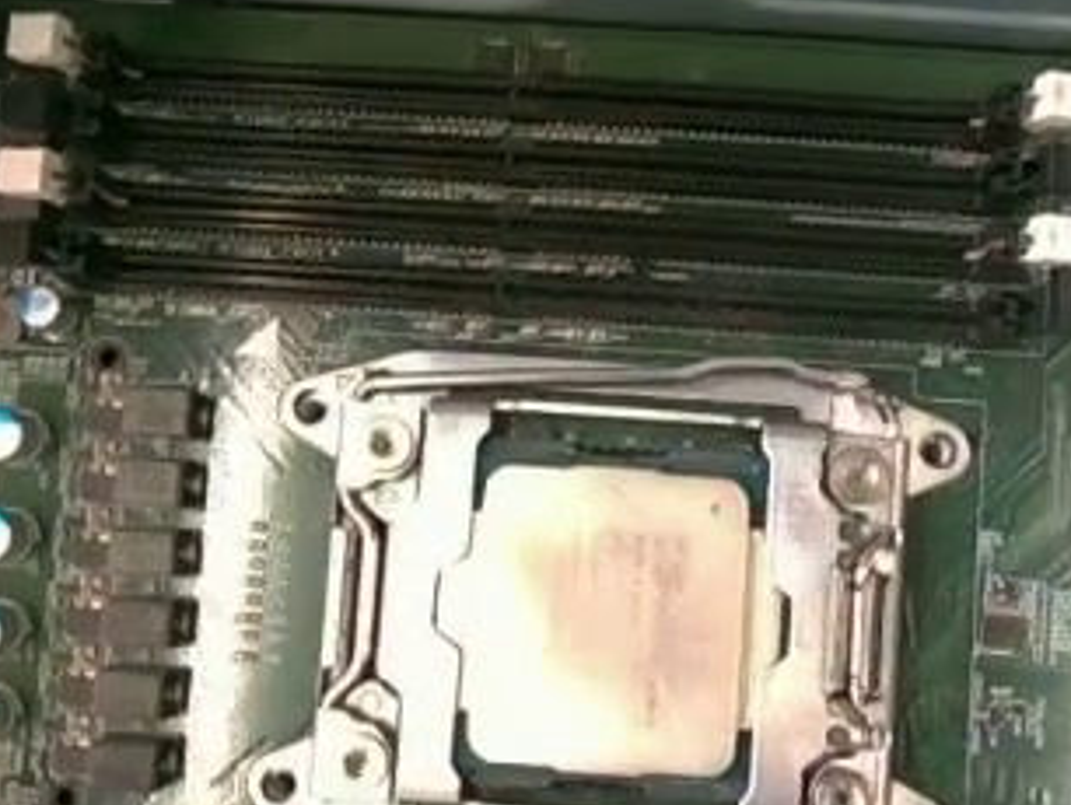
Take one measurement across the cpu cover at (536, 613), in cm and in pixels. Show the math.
Actual size ≈ 8.3 cm
Endpoints: (329, 602), (902, 634)
Size in the image = √((902 - 329)² + (634 - 602)²) = 574 px
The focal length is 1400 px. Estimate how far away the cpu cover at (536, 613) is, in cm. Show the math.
Depth = focal length · actual size / size in the image = 1400 · 8.3 / 574 = 20.2 cm
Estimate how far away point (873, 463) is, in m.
0.202
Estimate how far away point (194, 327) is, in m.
0.211
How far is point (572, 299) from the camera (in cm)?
20.9
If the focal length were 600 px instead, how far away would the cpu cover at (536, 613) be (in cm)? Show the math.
Depth = focal length · actual size / size in the image = 600 · 8.3 / 574 = 8.7 cm
